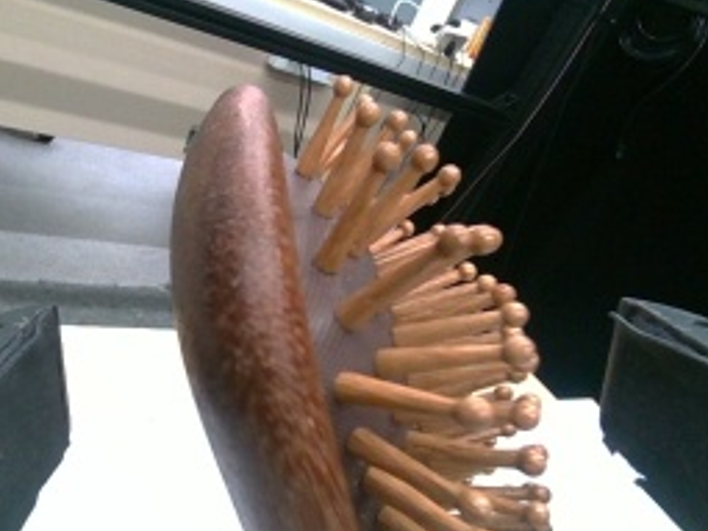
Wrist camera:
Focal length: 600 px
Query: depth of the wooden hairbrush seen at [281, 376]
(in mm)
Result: Approximately 53 millimeters.
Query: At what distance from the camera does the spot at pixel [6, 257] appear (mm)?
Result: Approximately 1310 millimeters.
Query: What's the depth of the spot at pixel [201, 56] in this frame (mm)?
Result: Approximately 1253 millimeters.
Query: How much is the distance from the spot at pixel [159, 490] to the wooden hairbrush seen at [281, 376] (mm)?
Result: Approximately 244 millimeters.
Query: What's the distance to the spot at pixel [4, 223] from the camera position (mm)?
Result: Approximately 1406 millimeters.
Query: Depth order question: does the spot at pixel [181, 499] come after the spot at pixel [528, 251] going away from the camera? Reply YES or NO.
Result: NO.
